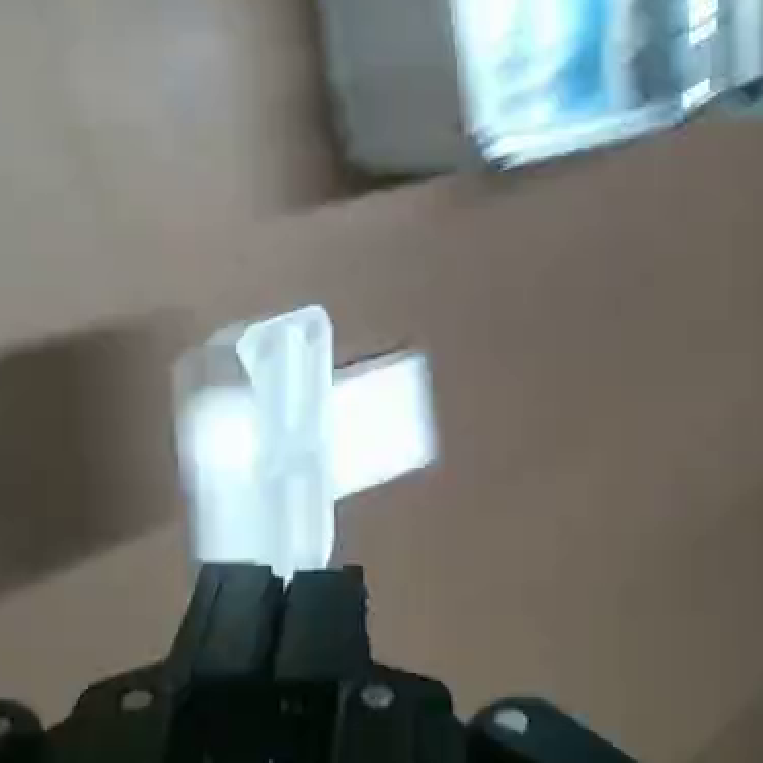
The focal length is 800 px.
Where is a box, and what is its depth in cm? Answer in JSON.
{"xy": [384, 423], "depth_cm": 46.2}
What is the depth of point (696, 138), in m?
0.60
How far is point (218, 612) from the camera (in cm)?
12.9
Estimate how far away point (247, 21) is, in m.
0.40
